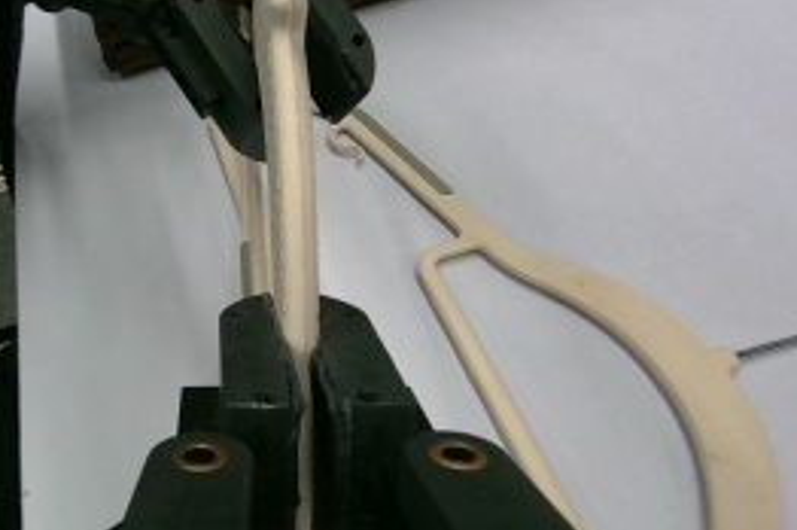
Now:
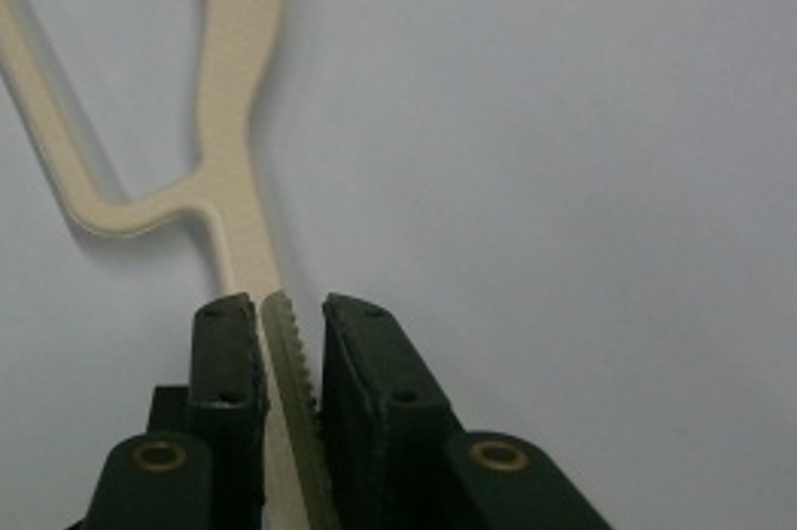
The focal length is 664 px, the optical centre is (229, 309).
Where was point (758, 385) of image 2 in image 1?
out of view
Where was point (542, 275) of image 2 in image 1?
out of view
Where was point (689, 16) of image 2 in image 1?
out of view
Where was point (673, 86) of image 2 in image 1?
out of view
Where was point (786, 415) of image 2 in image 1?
out of view
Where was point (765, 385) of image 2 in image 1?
out of view
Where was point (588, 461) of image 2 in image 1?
out of view
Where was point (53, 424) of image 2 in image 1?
out of view
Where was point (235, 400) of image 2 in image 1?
on the gripper
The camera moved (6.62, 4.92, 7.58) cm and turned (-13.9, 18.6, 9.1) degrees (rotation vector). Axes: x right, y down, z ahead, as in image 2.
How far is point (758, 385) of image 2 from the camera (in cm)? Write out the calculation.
Match in image 1: out of view, so can't triangulate
Estimated depth ~ 11.9 cm
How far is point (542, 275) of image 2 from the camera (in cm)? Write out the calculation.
Match in image 1: out of view, so can't triangulate
Estimated depth ~ 12.7 cm
